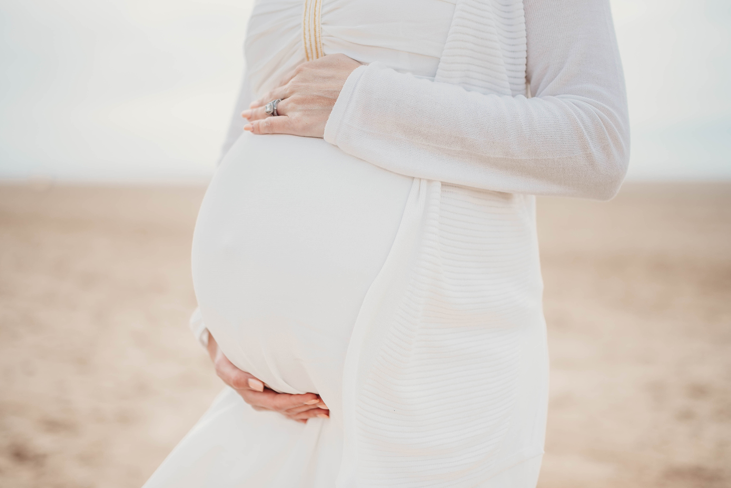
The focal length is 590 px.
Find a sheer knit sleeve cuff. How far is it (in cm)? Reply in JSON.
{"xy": [343, 104], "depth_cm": 66.1}
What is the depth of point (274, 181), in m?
0.712
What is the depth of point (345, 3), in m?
0.713
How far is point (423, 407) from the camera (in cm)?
65.6
